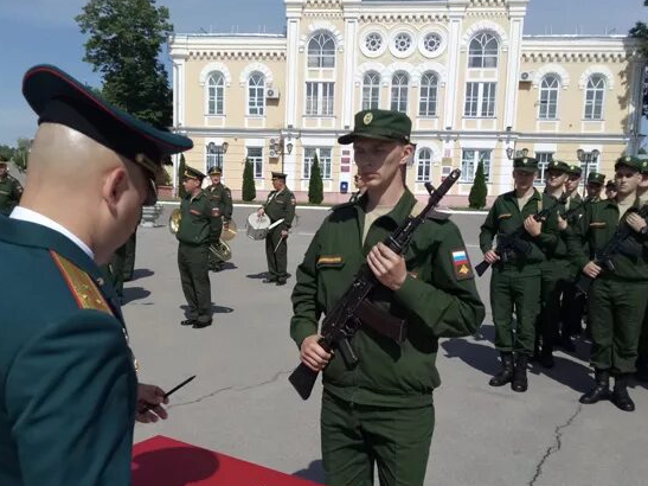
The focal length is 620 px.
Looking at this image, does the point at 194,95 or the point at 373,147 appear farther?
the point at 194,95

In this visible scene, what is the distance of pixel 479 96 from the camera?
4096 cm

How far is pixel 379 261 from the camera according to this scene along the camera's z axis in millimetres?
2558

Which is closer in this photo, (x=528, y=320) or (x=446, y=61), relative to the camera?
(x=528, y=320)

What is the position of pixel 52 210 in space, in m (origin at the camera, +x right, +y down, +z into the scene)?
(-0.57, -0.07, 1.29)

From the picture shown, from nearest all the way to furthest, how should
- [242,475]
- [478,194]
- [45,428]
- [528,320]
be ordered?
[45,428], [242,475], [528,320], [478,194]

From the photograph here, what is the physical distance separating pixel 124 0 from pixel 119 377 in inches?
2044

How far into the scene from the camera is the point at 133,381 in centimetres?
121

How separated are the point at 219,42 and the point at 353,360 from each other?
41429mm

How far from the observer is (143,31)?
1882 inches

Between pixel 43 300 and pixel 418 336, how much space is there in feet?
6.45

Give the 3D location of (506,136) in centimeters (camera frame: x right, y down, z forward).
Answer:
(1157, -672, 4078)

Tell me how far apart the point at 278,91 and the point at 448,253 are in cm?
4021

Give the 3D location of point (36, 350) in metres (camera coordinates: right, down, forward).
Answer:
(-0.49, 0.18, 1.03)

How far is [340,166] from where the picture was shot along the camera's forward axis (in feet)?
136

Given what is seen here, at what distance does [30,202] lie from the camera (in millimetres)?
1306

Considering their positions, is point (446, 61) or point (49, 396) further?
point (446, 61)

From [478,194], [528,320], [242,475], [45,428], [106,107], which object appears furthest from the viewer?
[478,194]

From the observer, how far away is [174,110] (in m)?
42.5

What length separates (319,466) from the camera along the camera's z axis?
445cm

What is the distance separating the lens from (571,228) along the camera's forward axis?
733 centimetres

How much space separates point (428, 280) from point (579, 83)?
42.4 meters

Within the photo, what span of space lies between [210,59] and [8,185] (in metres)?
32.5
